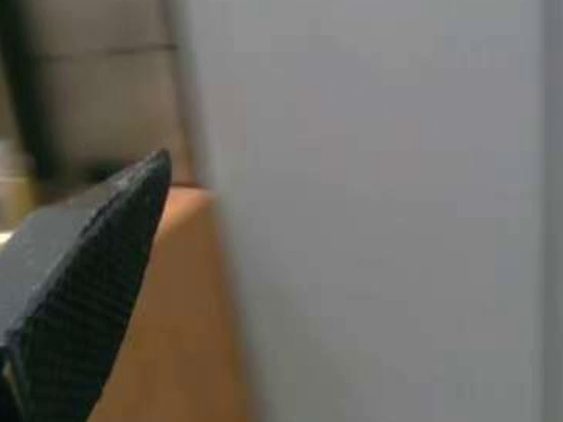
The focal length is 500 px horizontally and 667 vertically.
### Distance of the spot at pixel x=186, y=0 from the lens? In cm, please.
It's 70.1 cm away.

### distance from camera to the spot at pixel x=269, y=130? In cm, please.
70.9 cm from the camera.

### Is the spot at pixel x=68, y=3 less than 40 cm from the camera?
no

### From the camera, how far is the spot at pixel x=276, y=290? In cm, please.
Approximately 80.4 cm.

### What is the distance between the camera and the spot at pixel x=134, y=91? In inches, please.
About 31.7 in from the camera.

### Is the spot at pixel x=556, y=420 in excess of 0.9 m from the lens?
no

